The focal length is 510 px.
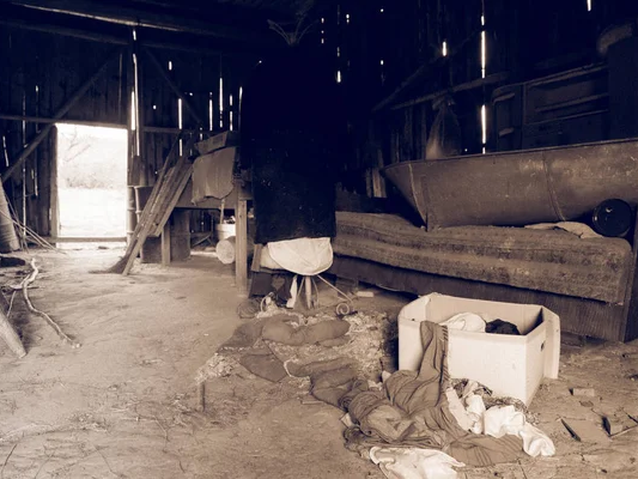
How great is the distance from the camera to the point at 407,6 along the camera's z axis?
25.4 feet

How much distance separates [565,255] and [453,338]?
3.32 ft

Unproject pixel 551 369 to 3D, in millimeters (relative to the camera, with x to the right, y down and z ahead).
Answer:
(1357, 760, 3032)

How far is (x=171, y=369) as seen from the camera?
133 inches

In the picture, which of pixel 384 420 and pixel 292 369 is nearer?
pixel 384 420

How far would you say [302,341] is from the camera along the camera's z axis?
12.6 ft

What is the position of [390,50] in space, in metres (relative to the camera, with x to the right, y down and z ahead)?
(1.14, -2.99, 8.14)

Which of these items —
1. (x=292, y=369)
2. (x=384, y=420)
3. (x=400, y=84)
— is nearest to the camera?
(x=384, y=420)

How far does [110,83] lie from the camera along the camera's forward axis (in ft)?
34.4

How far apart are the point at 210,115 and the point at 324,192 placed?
24.8 feet

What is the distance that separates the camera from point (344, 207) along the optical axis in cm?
559

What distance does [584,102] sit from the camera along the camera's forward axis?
4.87m

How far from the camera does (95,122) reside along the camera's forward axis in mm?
10284

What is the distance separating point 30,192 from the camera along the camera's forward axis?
32.9 feet

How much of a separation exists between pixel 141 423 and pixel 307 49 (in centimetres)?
389

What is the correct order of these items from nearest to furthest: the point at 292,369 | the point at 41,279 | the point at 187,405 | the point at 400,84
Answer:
the point at 187,405
the point at 292,369
the point at 41,279
the point at 400,84

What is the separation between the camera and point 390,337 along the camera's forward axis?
3.83 meters

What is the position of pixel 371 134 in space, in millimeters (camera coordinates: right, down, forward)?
(862, -1720, 8420)

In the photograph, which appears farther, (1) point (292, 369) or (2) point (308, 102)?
(2) point (308, 102)

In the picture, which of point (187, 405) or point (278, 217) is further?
point (278, 217)

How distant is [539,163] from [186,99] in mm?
9056

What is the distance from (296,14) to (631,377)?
9786 mm

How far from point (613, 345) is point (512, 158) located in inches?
57.5
